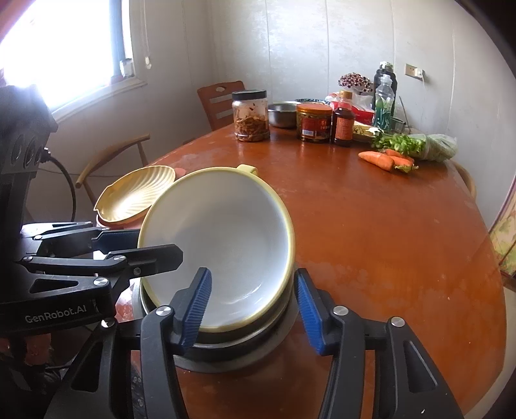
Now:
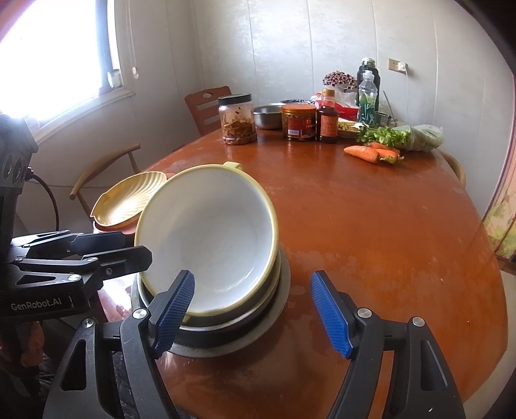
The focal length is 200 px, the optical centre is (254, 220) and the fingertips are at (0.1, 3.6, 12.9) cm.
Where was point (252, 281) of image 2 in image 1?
[264, 295]
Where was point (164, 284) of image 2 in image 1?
[167, 295]
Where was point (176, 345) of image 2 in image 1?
[180, 357]
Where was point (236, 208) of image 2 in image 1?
[249, 215]
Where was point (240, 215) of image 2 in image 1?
[253, 222]
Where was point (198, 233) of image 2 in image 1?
[207, 241]
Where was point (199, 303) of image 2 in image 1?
[209, 316]
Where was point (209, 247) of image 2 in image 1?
[217, 256]
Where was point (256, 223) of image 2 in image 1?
[270, 233]
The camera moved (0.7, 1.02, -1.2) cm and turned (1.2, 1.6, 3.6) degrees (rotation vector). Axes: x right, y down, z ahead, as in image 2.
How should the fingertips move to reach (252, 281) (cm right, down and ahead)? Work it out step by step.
Same point in image 1: (264, 295)
Lens distortion: too large to triangulate
Depth by eye ~ 14.0 cm
Right of the camera ~ -0.1 cm
Down from the camera ~ 4.5 cm
From the fingertips = (right, down, depth) - fingertips = (-0.1, 4.5, 14.0) - (0.1, 3.6, 12.9) = (-0.2, 0.9, 1.1) cm
If I closed now, would that point be between the fingertips? maybe
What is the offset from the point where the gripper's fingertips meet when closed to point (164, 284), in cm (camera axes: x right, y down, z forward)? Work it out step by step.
Same point in image 1: (167, 295)
Lens distortion: too large to triangulate
Depth by eye ~ 14.2 cm
Right of the camera ~ -7.2 cm
Down from the camera ~ 5.1 cm
From the fingertips = (right, down, depth) - fingertips = (-7.2, 5.1, 14.2) - (0.1, 3.6, 12.9) = (-7.3, 1.5, 1.3) cm
If I closed now, would that point be between the fingertips? no
